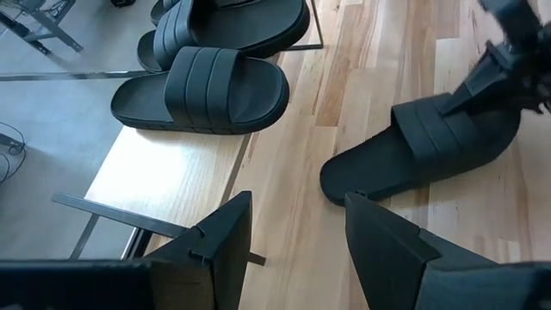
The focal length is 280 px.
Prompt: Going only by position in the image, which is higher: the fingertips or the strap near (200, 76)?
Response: the strap near (200, 76)

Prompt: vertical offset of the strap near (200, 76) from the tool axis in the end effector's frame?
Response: up by 0.036 m

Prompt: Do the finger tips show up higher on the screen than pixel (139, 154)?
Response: no

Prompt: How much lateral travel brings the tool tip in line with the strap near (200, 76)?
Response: left by 0.092 m

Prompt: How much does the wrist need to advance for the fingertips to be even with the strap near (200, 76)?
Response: 0.207 m

